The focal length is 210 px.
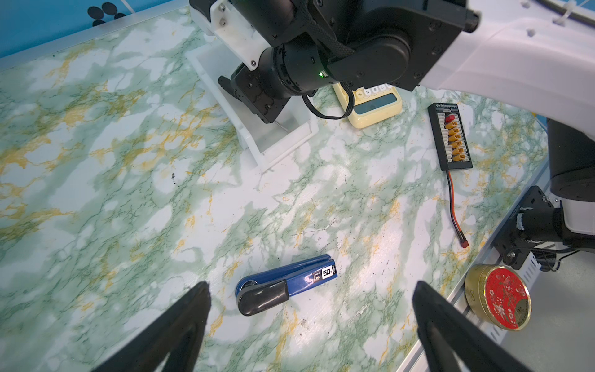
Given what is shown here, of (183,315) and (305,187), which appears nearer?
(183,315)

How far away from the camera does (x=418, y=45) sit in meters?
0.140

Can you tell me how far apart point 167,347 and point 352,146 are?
380mm

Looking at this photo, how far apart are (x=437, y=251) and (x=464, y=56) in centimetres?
37.4

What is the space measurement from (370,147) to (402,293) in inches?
10.16

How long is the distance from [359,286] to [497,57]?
0.336 meters

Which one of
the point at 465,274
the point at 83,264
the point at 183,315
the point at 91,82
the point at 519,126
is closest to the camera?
the point at 183,315

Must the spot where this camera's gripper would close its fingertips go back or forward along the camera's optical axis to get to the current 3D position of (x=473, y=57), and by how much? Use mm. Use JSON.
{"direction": "forward", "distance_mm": 45}

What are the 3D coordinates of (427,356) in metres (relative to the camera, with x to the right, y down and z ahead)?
(0.047, 0.068, 0.082)

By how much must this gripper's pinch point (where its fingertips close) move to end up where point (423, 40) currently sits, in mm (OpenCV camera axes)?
(75, -131, 41)

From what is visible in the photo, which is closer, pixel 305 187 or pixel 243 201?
pixel 243 201

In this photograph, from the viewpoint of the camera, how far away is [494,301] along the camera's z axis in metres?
0.362

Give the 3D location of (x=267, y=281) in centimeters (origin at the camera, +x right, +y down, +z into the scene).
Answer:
(-6.1, 15.1, 31.0)

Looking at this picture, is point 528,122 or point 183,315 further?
point 528,122

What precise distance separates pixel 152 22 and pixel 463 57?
0.479m

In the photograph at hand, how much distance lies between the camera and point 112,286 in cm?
27.9

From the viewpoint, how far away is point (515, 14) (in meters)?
0.129

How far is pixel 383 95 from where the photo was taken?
1.404 feet

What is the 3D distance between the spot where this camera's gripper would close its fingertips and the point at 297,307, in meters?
0.275

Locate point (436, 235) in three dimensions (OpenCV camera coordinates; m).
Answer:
(0.254, 0.116, 0.414)

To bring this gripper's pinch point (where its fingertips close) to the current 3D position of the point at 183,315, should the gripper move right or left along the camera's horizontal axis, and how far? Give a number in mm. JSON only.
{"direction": "left", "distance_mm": 46}

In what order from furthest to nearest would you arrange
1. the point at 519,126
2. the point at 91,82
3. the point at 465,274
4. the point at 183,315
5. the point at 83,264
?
the point at 519,126
the point at 465,274
the point at 91,82
the point at 83,264
the point at 183,315

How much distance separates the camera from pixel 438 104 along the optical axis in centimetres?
46.8

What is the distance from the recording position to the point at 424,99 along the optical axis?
0.482 metres

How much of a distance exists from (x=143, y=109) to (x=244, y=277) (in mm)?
298

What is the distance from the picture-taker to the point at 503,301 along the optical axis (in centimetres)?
36.5

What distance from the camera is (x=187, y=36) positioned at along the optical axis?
37.8 centimetres
